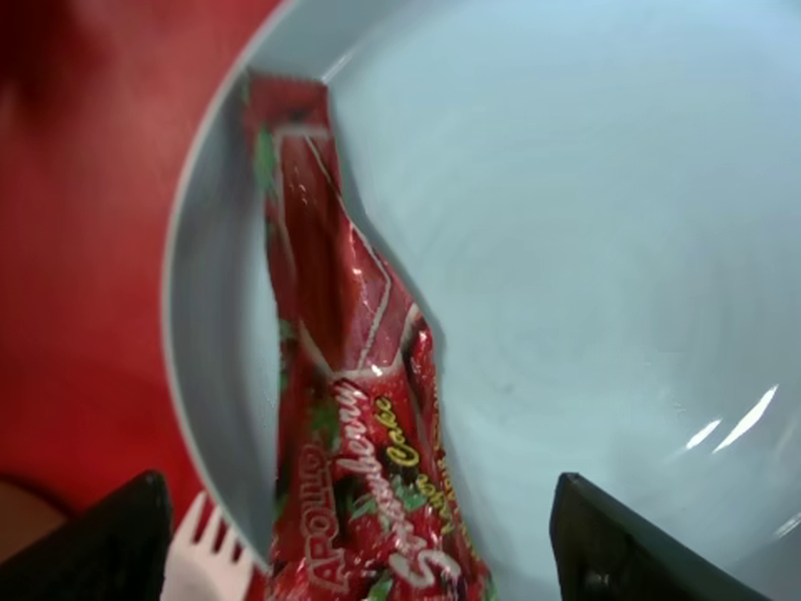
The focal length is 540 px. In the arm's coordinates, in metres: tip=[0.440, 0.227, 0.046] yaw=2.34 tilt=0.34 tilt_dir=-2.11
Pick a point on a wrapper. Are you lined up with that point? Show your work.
Wrapper: at (371, 536)
Spot straight below the gripper: (372, 435)
Error right in the picture ≈ 0.000 m
Error up in the picture ≈ -0.024 m
Picture right, in the arm's axes = (cos(yaw), sin(yaw)) = (cos(2.34), sin(2.34)) = (-0.696, 0.718)
Picture up, in the arm's axes = (-sin(yaw), cos(yaw)) = (-0.718, -0.696)
Move = error right * picture right + error up * picture up = 0.000 * (-0.696, 0.718) + (-0.024) * (-0.718, -0.696) = (0.017, 0.017) m
Target = tip + move = (0.440, 0.227) + (0.017, 0.017) = (0.457, 0.244) m
Length of the move = sqrt(0.017^2 + 0.017^2) = 0.024 m
Lined up (within 0.02 m)? 0.024 >= 0.02, so no
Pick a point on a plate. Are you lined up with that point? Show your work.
Plate: at (623, 157)
Spot straight below the gripper: (372, 435)
Error right in the picture ≈ 0.057 m
Error up in the picture ≈ 0.065 m
Picture right, in the arm's axes = (cos(yaw), sin(yaw)) = (cos(2.34), sin(2.34)) = (-0.696, 0.718)
Picture up, in the arm's axes = (-sin(yaw), cos(yaw)) = (-0.718, -0.696)
Move = error right * picture right + error up * picture up = 0.057 * (-0.696, 0.718) + 0.065 * (-0.718, -0.696) = (-0.086, -0.004) m
Target = tip + move = (0.440, 0.227) + (-0.086, -0.004) = (0.354, 0.223) m
Length of the move = sqrt((-0.086)^2 + (-0.004)^2) = 0.086 m
Lined up (within 0.02 m)? 0.086 >= 0.02, so no
